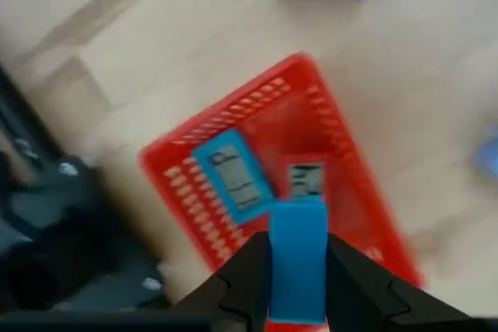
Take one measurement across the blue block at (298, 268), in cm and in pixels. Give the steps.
Real size ≈ 3.4 cm
Edge pixels: (298, 201), (298, 323)
Size in pixels = 323 − 201 = 122 px
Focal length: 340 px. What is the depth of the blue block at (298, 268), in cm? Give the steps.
Depth = focal length × real size ÷ size in pixels = 340 × 3.4 ÷ 122 = 9.5 cm
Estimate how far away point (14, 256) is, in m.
0.216
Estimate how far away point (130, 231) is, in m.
0.256
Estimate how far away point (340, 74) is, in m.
0.218
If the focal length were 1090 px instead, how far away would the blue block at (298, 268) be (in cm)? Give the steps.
Depth = focal length × real size ÷ size in pixels = 1090 × 3.4 ÷ 122 = 30.4 cm
